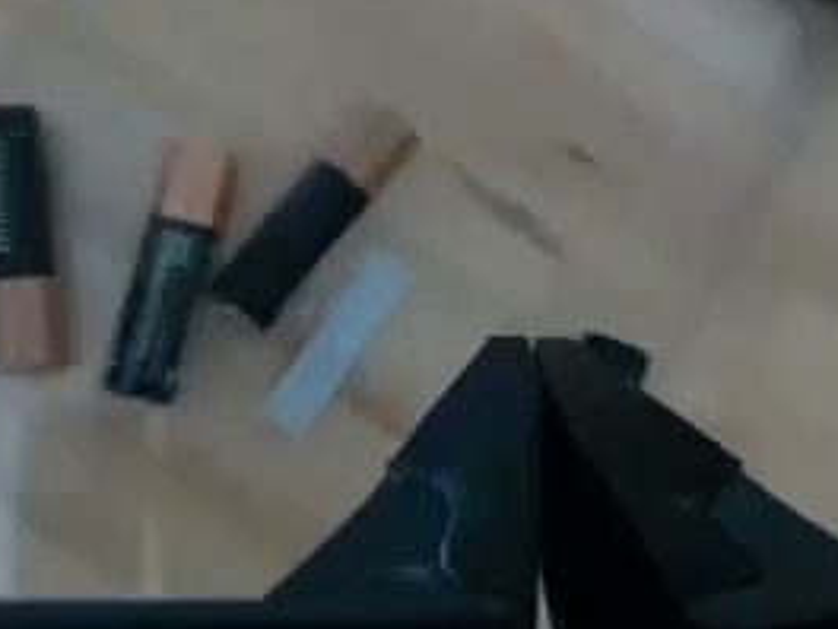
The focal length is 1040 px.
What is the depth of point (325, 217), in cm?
19.7
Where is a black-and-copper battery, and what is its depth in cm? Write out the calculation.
Location: (195, 189)
Edges: (136, 394), (208, 141)
Span in pixels = sqrt((208 - 136)**2 + (394 - 141)**2) = 263 px
Physical span ~ 4.7 cm
Distance = focal length * physical span / span in pixels = 1040 * 4.7 / 263 = 18.6 cm
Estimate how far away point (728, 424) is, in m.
0.210
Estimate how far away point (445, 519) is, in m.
0.067
